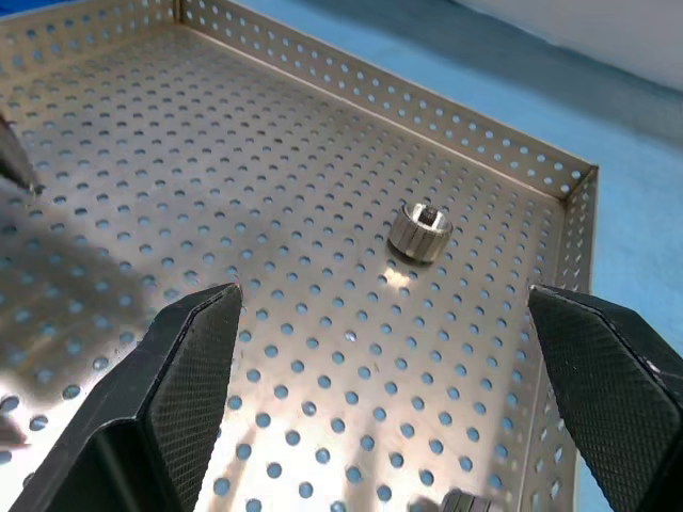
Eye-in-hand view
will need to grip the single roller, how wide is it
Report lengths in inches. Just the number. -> 1.3
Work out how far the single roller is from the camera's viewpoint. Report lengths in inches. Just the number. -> 9.8
